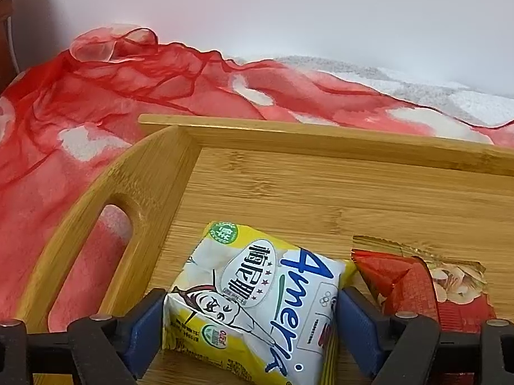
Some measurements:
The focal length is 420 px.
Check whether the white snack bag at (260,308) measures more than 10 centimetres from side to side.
Nope
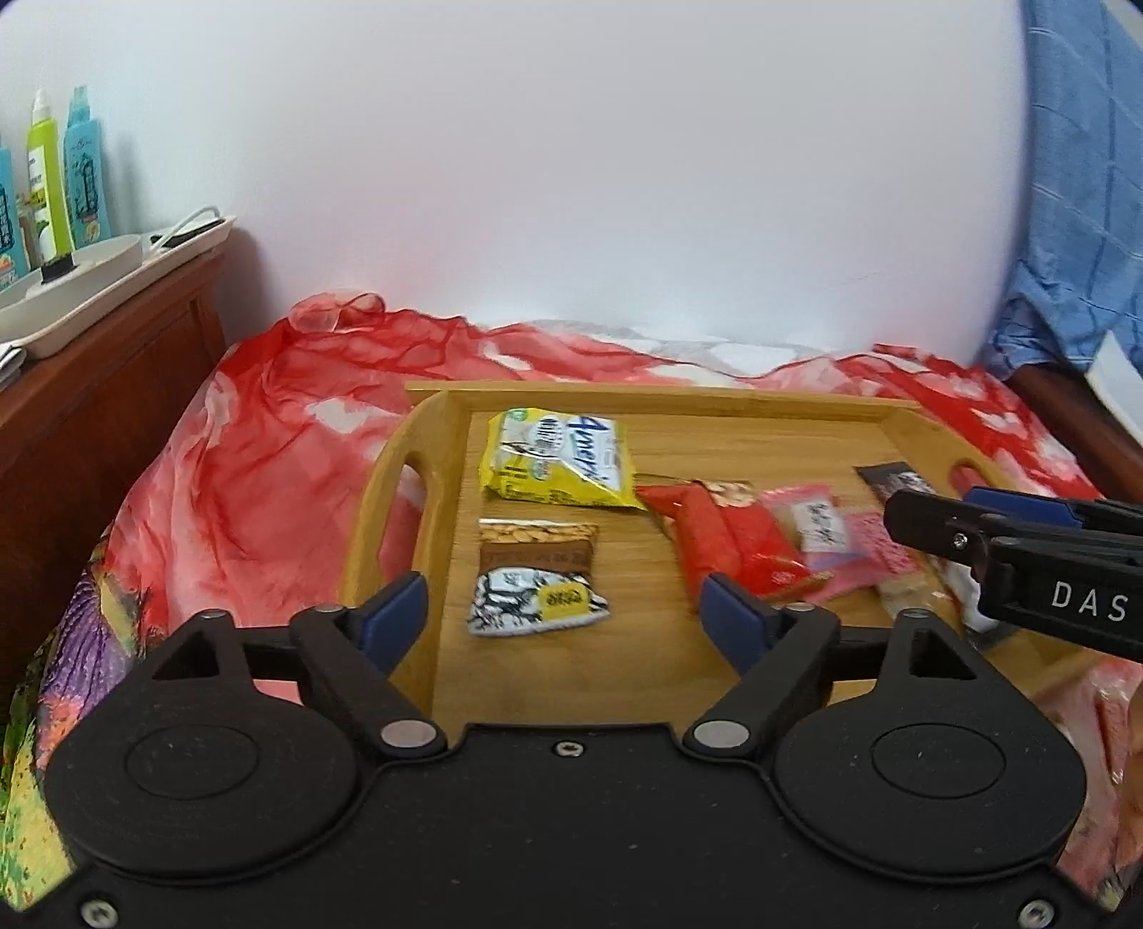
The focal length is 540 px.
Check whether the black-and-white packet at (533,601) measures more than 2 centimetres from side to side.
Yep
